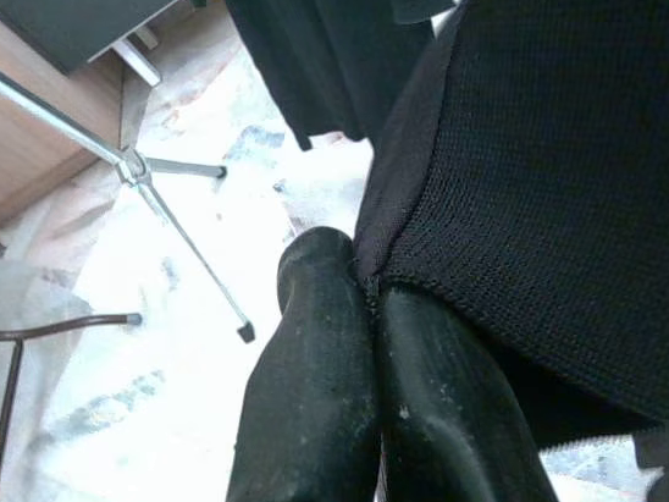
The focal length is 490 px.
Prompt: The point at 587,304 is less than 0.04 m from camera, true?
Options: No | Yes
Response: No

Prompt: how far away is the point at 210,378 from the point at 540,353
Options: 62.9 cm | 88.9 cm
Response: 88.9 cm

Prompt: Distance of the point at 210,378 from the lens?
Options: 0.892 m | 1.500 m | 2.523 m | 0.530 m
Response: 0.892 m

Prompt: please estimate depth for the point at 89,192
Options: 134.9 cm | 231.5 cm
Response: 134.9 cm

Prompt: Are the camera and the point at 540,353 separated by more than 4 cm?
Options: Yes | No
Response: Yes

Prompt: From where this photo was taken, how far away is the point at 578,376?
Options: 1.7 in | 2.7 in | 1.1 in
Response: 2.7 in

